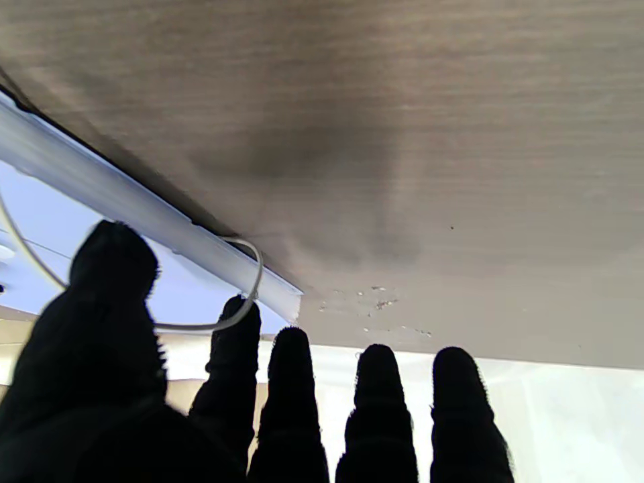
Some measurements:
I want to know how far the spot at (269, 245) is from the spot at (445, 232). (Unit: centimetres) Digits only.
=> 8.6
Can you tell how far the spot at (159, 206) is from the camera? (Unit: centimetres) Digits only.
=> 13.7
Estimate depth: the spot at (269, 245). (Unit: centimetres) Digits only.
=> 19.1
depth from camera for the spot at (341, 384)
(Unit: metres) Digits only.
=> 0.489
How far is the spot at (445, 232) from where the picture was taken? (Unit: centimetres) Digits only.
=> 16.1
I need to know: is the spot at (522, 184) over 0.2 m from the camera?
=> no
